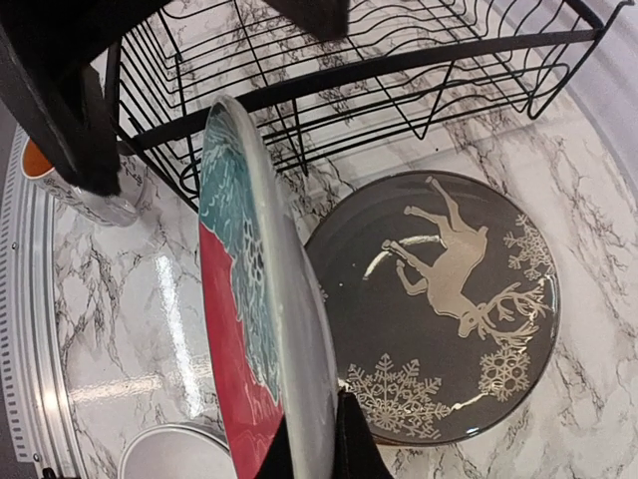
Input: What distance is the dark grey plate near 438,310 from the camera at? Give it in inches.
Output: roughly 9.8 inches
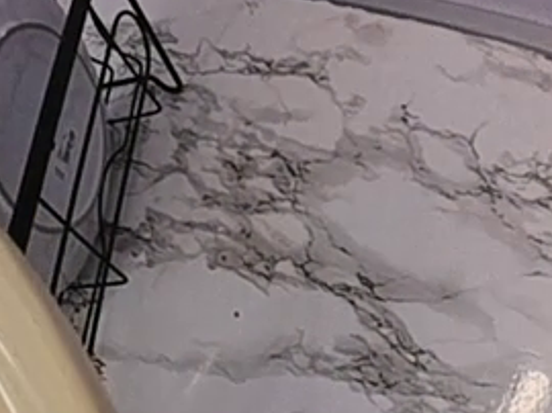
Input: What distance is the point at 334,234 from the camera at? Give it in inches.
Output: roughly 17.0 inches
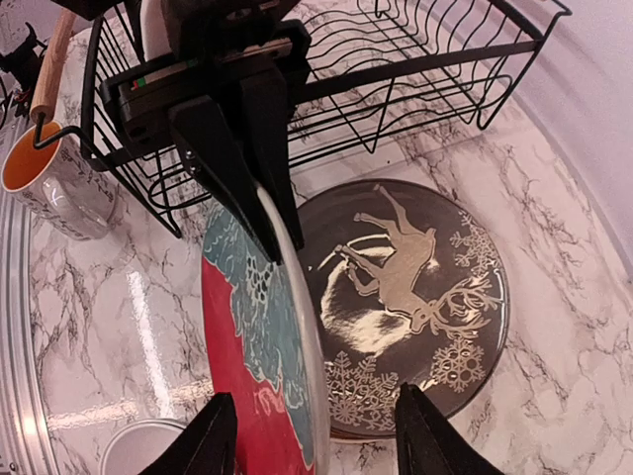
Input: What distance is the flat reindeer plate near 416,257 from the camera at? Give it in inches.
Output: roughly 10.9 inches
